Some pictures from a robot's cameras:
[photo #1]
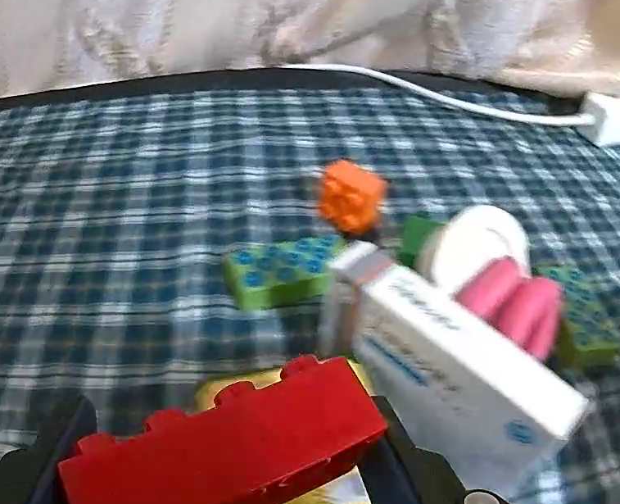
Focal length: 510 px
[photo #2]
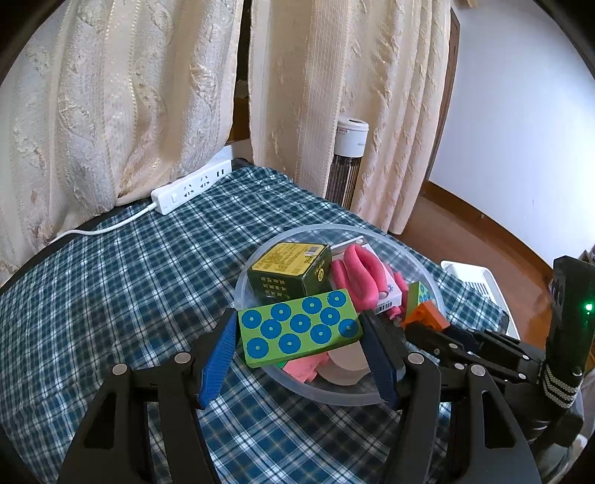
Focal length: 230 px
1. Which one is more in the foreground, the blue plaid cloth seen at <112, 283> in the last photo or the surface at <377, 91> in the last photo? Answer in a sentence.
Weighing the blue plaid cloth seen at <112, 283> in the last photo against the surface at <377, 91> in the last photo for camera distance, the nearer is the blue plaid cloth seen at <112, 283> in the last photo.
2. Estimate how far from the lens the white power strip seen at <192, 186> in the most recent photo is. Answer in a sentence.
The photo places the white power strip seen at <192, 186> in the most recent photo at a depth of 38.7 centimetres.
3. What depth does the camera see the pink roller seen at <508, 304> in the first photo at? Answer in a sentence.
The range from the camera to the pink roller seen at <508, 304> in the first photo is 21.8 centimetres.
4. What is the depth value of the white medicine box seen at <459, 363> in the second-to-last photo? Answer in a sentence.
The camera depth at the white medicine box seen at <459, 363> in the second-to-last photo is 15.5 centimetres.
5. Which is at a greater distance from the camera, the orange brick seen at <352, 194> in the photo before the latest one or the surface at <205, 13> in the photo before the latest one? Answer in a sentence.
Between the orange brick seen at <352, 194> in the photo before the latest one and the surface at <205, 13> in the photo before the latest one, the object deeper in the scene is the surface at <205, 13> in the photo before the latest one.
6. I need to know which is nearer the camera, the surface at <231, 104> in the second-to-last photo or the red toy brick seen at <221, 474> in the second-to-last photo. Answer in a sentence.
Between the red toy brick seen at <221, 474> in the second-to-last photo and the surface at <231, 104> in the second-to-last photo, the nearer to the camera turns out to be the red toy brick seen at <221, 474> in the second-to-last photo.
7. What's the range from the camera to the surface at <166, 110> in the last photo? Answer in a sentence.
In camera coordinates, the surface at <166, 110> in the last photo has a depth of 32.8 centimetres.
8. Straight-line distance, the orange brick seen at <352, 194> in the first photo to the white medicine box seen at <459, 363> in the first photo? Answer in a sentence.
The orange brick seen at <352, 194> in the first photo and the white medicine box seen at <459, 363> in the first photo are 14.6 centimetres apart.
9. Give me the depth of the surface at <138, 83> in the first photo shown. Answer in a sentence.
The surface at <138, 83> in the first photo shown has a depth from the camera of 44.7 centimetres.
